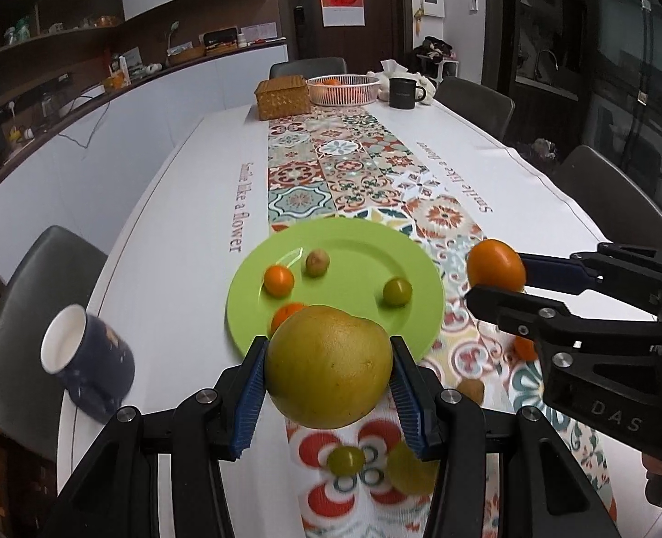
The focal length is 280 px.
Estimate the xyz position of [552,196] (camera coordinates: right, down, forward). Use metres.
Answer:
(0.442, -0.145, 0.424)

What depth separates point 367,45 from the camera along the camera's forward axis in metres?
1.768

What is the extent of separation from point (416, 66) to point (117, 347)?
7.978 ft

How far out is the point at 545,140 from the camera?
5.522 ft

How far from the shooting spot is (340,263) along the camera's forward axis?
1.056 ft

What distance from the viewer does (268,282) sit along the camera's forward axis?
0.920ft

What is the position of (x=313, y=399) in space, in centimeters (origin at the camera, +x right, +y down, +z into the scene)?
(-0.6, 4.1, 8.3)

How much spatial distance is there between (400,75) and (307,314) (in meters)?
1.031

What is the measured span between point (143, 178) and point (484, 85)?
216.1 cm

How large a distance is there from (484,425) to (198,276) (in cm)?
34.5

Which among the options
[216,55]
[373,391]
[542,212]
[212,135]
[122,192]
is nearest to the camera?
[373,391]

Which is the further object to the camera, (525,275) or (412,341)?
(412,341)

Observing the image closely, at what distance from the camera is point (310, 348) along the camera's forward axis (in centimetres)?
8.8

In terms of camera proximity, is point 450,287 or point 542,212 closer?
point 450,287

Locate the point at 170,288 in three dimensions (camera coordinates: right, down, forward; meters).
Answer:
(-0.205, 0.025, 0.322)

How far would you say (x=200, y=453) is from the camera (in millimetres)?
52

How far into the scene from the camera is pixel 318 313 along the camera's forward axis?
0.322 ft

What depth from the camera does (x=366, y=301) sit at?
11.26 inches

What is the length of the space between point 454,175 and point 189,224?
0.467 m

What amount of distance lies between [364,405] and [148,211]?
54.6 centimetres

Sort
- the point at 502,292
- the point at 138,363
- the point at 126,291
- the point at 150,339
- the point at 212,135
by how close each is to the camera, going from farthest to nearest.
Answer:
the point at 212,135, the point at 126,291, the point at 150,339, the point at 138,363, the point at 502,292

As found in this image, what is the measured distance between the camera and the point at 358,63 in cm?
189.1
